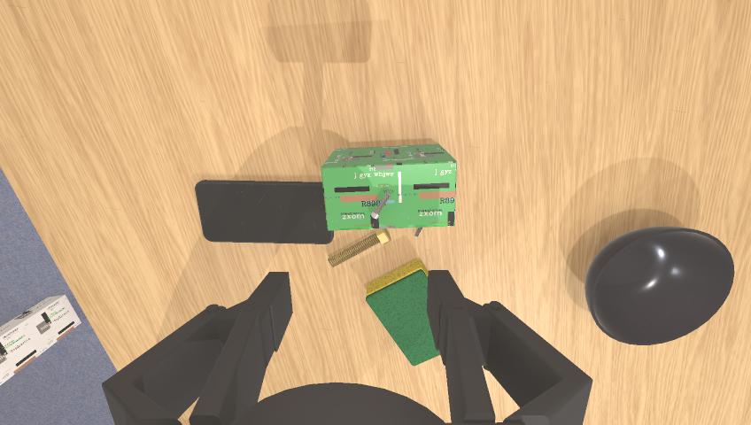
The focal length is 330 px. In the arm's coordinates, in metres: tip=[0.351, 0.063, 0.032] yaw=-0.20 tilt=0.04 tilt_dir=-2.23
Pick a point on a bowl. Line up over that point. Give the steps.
Bowl: at (658, 283)
Spot straight below the gripper: (367, 217)
Offset right in the image ≈ 0.316 m
Offset up in the image ≈ -0.111 m
Image right, in the arm's axes = (cos(yaw), sin(yaw)) = (cos(-0.20), sin(-0.20)) = (0.980, -0.199)
Image up, in the arm's axes = (-sin(yaw), cos(yaw)) = (0.199, 0.980)
Move = offset right × image right + offset up × image up = 0.316 × (0.980, -0.199) + (-0.111) × (0.199, 0.980) = (0.288, -0.172) m
New position = tip + move = (0.351, 0.063) + (0.288, -0.172) = (0.639, -0.109) m
Distance to move = √(0.288² + (-0.172)²) = 0.335 m
Lined up already (within 0.02 m)? 0.335 ≥ 0.02, so no
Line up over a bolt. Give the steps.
Bolt: at (381, 206)
Spot straight below the gripper: (367, 217)
Offset right in the image ≈ 0.011 m
Offset up in the image ≈ 0.011 m
Image right, in the arm's axes = (cos(yaw), sin(yaw)) = (cos(-0.20), sin(-0.20)) = (0.980, -0.199)
Image up, in the arm's axes = (-sin(yaw), cos(yaw)) = (0.199, 0.980)
Move = offset right × image right + offset up × image up = 0.011 × (0.980, -0.199) + 0.011 × (0.199, 0.980) = (0.013, 0.009) m
New position = tip + move = (0.351, 0.063) + (0.013, 0.009) = (0.364, 0.072) m
Distance to move = √(0.013² + 0.009²) = 0.016 m
Lined up already (within 0.02 m)? 0.016 < 0.02, so yes
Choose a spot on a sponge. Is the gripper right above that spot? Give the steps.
Sponge: at (405, 310)
Spot straight below the gripper: (367, 217)
Offset right in the image ≈ 0.035 m
Offset up in the image ≈ -0.131 m
Image right, in the arm's axes = (cos(yaw), sin(yaw)) = (cos(-0.20), sin(-0.20)) = (0.980, -0.199)
Image up, in the arm's axes = (-sin(yaw), cos(yaw)) = (0.199, 0.980)
Move = offset right × image right + offset up × image up = 0.035 × (0.980, -0.199) + (-0.131) × (0.199, 0.980) = (0.008, -0.135) m
New position = tip + move = (0.351, 0.063) + (0.008, -0.135) = (0.359, -0.072) m
Distance to move = √(0.008² + (-0.135)²) = 0.135 m
Lined up (within 0.02 m)? 0.135 ≥ 0.02, so no
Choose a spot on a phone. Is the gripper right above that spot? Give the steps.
Phone: at (263, 212)
Spot straight below the gripper: (367, 217)
Offset right in the image ≈ -0.114 m
Offset up in the image ≈ -0.023 m
Image right, in the arm's axes = (cos(yaw), sin(yaw)) = (cos(-0.20), sin(-0.20)) = (0.980, -0.199)
Image up, in the arm's axes = (-sin(yaw), cos(yaw)) = (0.199, 0.980)
Move = offset right × image right + offset up × image up = -0.114 × (0.980, -0.199) + (-0.023) × (0.199, 0.980) = (-0.116, 0.000) m
New position = tip + move = (0.351, 0.063) + (-0.116, 0.000) = (0.235, 0.063) m
Distance to move = √((-0.116)² + 0.000²) = 0.116 m
Lined up (within 0.02 m)? 0.116 ≥ 0.02, so no
